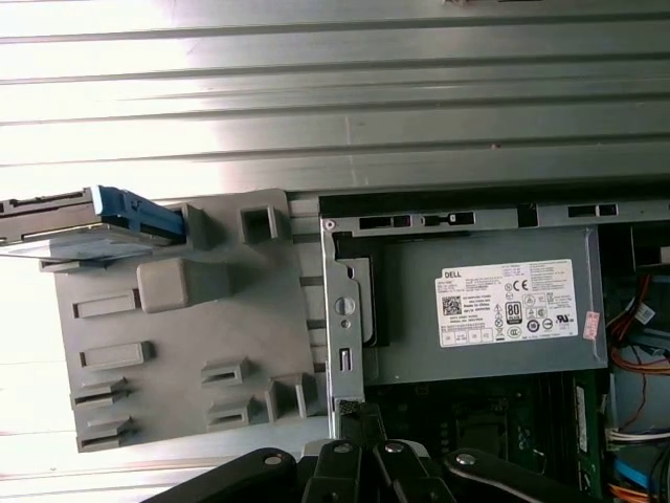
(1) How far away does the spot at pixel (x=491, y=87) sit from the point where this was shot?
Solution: about 0.390 metres
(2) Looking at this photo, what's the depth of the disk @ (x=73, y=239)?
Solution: about 0.248 metres
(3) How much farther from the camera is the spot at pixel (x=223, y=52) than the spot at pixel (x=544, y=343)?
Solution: about 0.160 metres
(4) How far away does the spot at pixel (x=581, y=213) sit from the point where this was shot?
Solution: about 0.219 metres
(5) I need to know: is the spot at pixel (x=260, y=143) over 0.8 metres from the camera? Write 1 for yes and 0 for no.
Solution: 0
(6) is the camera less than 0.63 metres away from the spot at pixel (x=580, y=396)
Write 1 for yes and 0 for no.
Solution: 1
